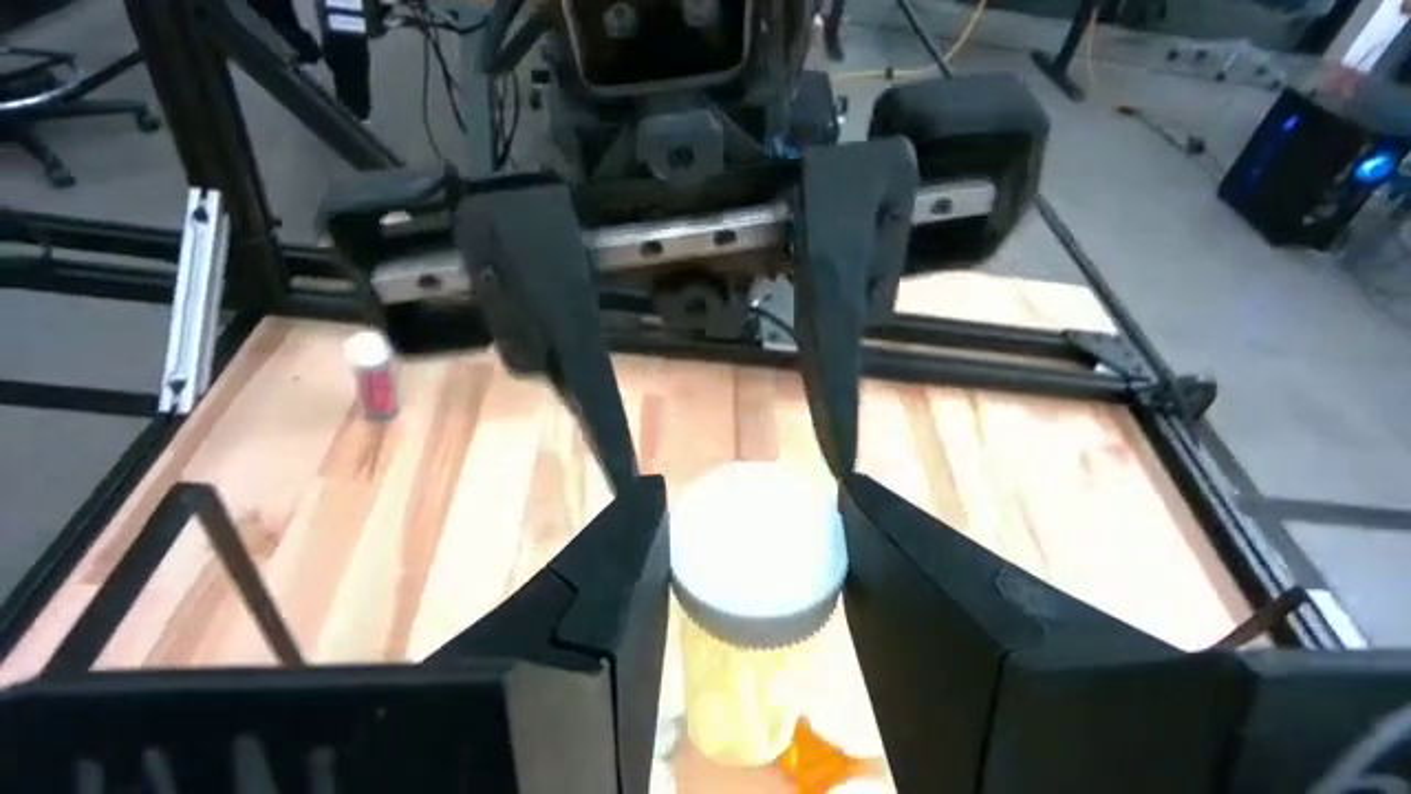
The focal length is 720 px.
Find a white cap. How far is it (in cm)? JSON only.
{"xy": [757, 521], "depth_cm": 10.0}
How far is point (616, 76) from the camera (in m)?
0.181
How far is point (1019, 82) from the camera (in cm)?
18.1
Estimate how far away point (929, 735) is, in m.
0.075
